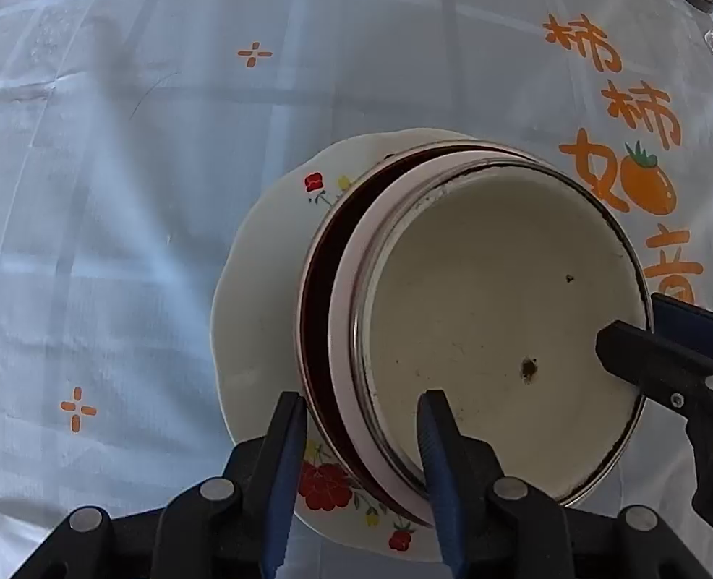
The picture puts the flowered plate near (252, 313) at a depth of 156 mm.
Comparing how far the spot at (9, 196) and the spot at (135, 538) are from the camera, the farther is the spot at (9, 196).
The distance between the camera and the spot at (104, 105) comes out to 214 mm.
